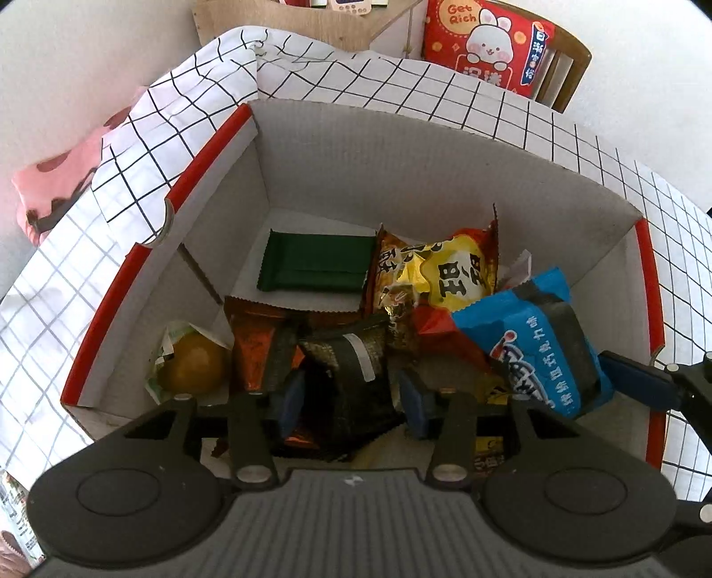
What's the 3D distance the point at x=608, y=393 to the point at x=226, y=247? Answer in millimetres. 246 mm
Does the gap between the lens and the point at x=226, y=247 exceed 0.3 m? No
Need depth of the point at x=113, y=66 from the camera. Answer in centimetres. 32.3 cm
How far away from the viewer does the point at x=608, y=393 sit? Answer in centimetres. 12.2 cm
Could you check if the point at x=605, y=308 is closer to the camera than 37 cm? Yes
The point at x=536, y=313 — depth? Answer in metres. 0.133 m
